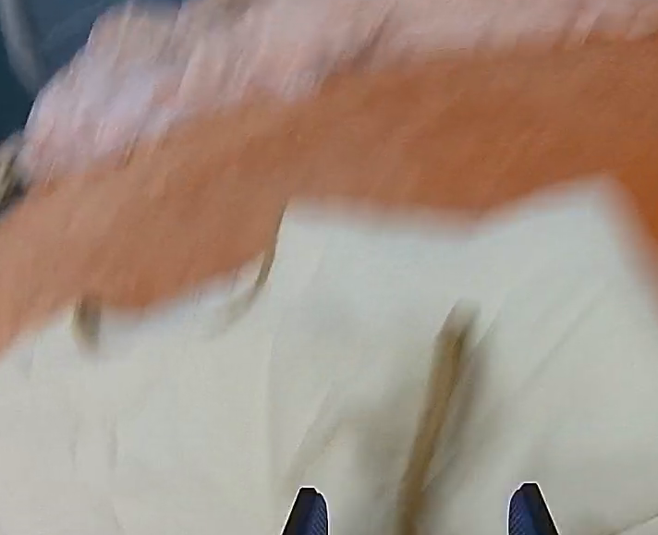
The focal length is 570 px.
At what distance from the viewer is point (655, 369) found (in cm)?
16.6

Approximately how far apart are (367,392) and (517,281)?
0.082m

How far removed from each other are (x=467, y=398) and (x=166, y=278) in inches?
13.15

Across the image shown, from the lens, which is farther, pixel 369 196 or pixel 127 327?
pixel 369 196

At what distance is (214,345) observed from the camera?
0.300m

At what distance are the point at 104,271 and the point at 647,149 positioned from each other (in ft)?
1.661

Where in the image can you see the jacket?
(231, 408)

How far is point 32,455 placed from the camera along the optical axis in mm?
267

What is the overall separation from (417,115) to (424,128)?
62 millimetres

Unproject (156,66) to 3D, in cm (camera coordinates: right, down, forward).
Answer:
(-35.9, -41.7, 109.0)

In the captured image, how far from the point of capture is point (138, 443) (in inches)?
9.84

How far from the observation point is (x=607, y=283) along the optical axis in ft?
0.694

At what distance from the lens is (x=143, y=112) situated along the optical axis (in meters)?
1.061

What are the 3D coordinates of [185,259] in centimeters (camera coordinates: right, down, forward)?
(-12.5, -1.0, 48.7)

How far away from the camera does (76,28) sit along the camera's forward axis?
1368 mm

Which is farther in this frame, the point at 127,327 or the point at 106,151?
the point at 106,151

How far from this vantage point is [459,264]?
0.874 feet

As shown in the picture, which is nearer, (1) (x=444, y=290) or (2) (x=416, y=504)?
(2) (x=416, y=504)
